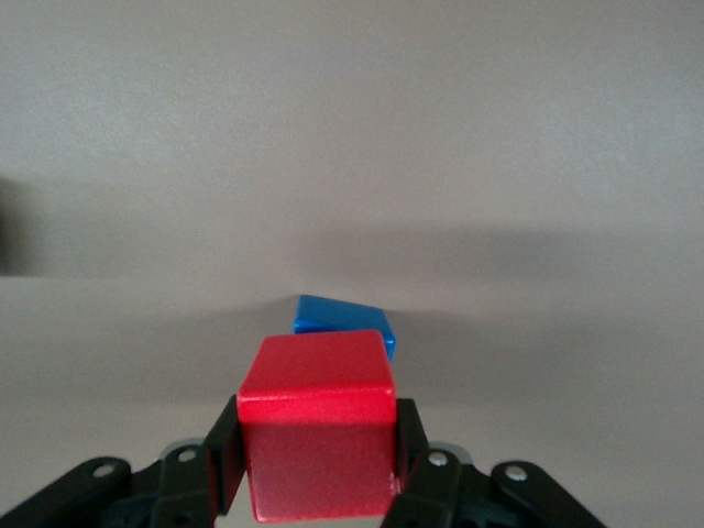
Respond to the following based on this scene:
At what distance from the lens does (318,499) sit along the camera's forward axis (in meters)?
0.14

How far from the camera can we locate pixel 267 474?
0.14 m

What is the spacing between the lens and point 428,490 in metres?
0.10

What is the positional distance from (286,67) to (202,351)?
16.7 cm

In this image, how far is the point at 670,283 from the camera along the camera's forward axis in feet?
0.85

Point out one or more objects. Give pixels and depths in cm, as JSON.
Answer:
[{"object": "blue block", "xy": [343, 321], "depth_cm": 22.1}, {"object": "red block", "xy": [320, 422], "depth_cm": 13.7}]

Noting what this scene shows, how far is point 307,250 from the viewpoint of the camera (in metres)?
0.24

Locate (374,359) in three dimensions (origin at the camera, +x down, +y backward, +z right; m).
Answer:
(0.034, -0.156, 0.007)

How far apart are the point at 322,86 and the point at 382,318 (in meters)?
0.13

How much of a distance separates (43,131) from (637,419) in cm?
39.6

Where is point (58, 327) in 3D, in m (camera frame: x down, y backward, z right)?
(0.036, -0.245, -0.172)

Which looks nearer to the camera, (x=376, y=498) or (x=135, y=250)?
(x=376, y=498)

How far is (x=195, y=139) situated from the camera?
0.23m

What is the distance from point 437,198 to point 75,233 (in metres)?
0.20

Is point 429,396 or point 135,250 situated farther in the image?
point 429,396

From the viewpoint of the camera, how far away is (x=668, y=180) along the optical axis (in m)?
0.25

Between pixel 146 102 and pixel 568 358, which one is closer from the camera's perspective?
pixel 146 102

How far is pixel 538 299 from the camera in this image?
258mm
